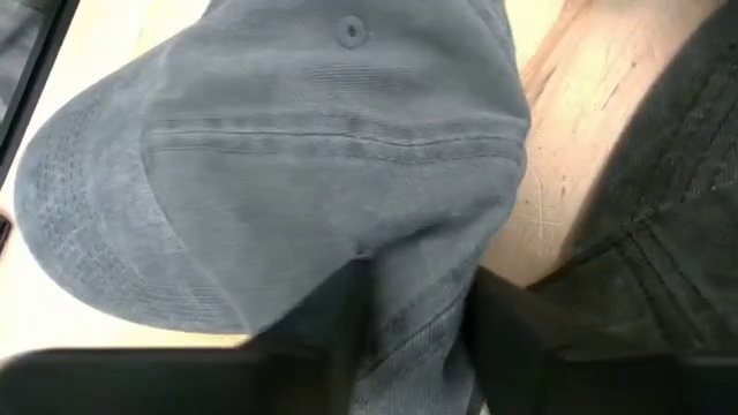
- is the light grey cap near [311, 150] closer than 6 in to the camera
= Yes
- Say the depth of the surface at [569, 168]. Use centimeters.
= 14.2
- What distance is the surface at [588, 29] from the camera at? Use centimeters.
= 14.1
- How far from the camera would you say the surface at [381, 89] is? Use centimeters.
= 8.9
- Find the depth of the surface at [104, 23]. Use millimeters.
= 206
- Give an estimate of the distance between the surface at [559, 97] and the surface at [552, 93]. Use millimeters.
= 3
